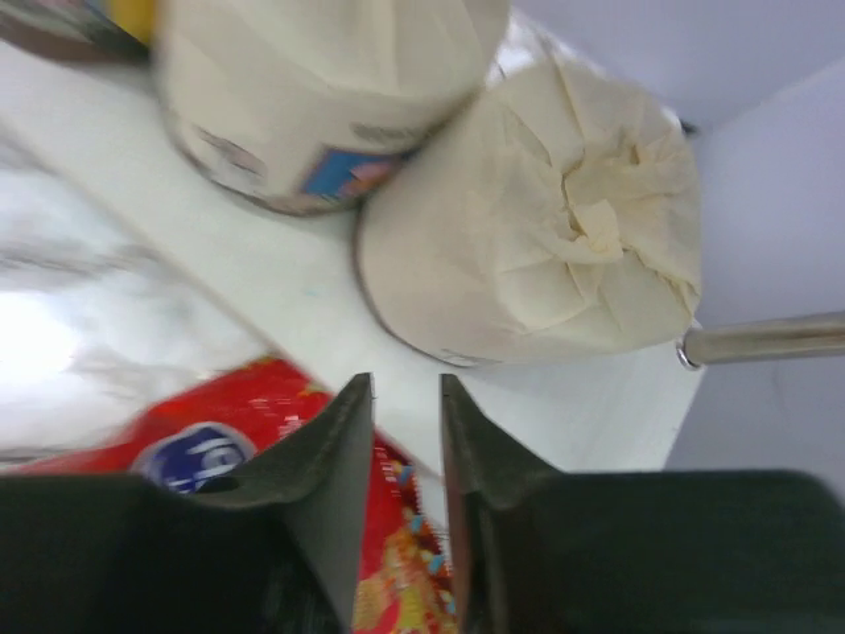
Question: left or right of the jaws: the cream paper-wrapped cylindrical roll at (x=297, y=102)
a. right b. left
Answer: b

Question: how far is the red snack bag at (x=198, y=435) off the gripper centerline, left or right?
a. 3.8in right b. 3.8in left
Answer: b

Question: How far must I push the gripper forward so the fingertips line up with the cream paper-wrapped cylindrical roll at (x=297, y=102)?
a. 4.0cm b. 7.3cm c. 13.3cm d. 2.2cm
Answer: b

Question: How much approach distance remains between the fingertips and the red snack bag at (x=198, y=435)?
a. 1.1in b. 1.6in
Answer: a

